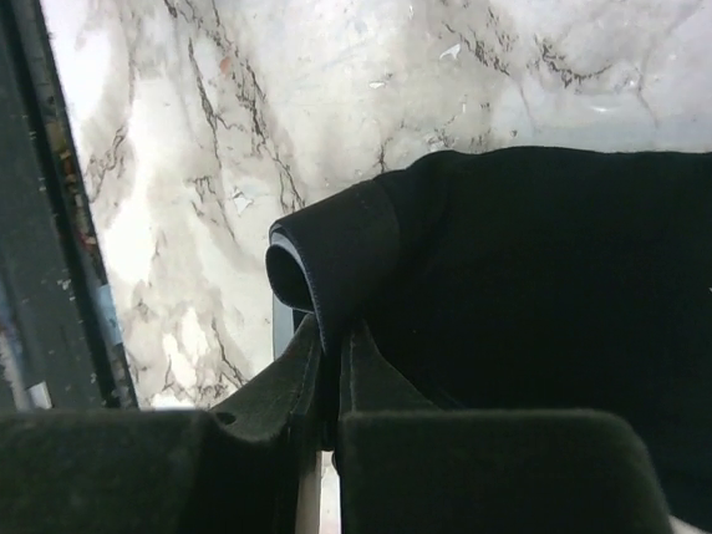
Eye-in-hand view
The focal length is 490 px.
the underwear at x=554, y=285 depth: 13.0 cm.
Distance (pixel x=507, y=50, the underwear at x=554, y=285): 6.9 cm.
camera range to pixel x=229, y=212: 19.4 cm.
